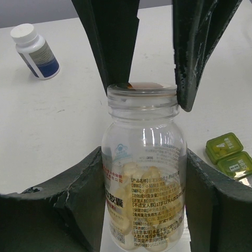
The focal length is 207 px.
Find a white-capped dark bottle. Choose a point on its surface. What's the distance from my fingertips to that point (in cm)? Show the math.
Where the fingertips would meet: pixel (146, 153), depth ≈ 14.9 cm
White-capped dark bottle: pixel (34, 51), depth ≈ 34.0 cm
Forward = object depth - fingertip depth = 34.0 - 14.9 = 19.1 cm
Right of the fingertips ≈ -18.6 cm
Down from the fingertips ≈ -14.6 cm
Total distance = √(forward² + right² + down²) = √(19.1² + (-18.6)² + (-14.6)²) = 30.4 cm
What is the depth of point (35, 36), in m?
0.336
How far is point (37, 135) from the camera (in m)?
0.323
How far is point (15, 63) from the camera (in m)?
0.426
